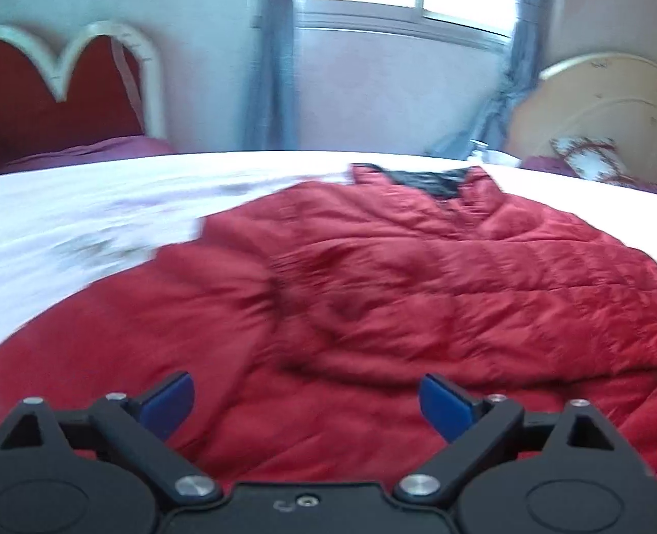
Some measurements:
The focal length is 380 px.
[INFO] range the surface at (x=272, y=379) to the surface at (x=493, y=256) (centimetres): 22.2
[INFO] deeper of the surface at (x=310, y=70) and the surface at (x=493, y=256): surface at (x=310, y=70)
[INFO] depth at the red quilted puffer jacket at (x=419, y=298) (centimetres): 25.8
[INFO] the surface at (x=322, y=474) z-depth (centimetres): 15.3
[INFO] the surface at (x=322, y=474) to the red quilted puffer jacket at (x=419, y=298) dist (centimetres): 14.3
